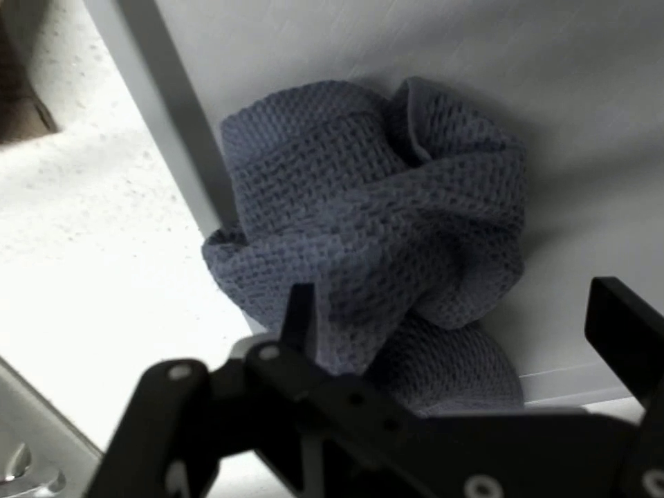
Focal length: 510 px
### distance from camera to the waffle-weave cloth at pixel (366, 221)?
17.0 cm

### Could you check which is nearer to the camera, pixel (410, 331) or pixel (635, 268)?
pixel (410, 331)

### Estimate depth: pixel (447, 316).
21.4 cm

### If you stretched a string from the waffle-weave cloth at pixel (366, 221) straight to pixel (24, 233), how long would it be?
19.3 cm

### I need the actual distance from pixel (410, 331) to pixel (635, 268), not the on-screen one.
14.1 cm

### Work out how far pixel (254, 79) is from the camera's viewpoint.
21.3 cm

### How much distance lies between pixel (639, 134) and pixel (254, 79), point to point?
17.1 cm

